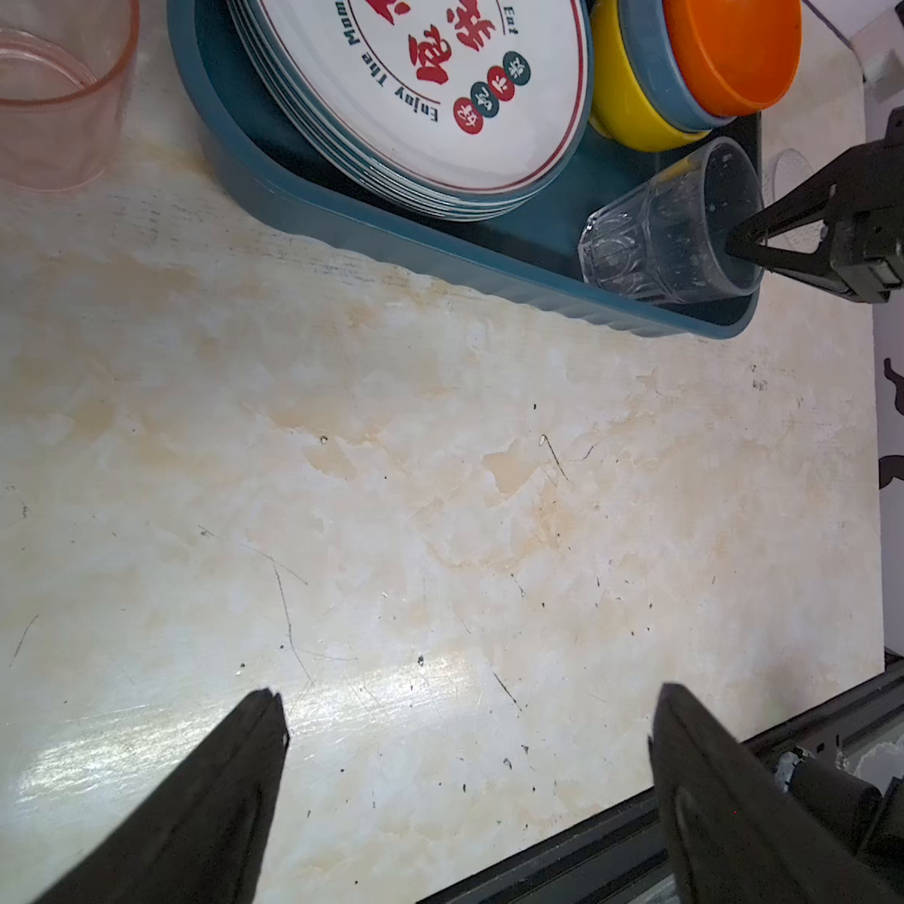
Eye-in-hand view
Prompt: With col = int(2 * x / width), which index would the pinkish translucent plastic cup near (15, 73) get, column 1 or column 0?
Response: Column 0

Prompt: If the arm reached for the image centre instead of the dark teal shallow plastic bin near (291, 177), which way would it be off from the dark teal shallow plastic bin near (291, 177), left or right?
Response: Right

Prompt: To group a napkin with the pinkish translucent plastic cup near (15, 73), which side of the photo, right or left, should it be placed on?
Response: Left

